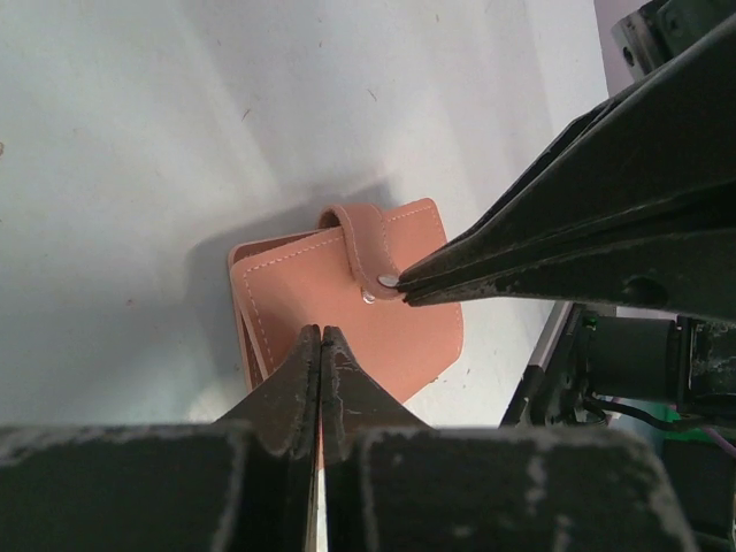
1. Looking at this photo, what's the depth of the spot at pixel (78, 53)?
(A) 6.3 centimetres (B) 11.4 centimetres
B
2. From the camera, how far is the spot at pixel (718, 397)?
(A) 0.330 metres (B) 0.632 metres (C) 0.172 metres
A
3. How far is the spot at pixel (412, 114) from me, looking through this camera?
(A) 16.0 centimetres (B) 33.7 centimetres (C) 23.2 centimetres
C
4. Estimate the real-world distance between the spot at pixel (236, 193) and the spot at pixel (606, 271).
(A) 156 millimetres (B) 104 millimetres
B
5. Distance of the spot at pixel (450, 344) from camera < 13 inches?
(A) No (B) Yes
B
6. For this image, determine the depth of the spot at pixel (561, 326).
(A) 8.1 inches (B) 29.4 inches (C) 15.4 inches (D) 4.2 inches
C
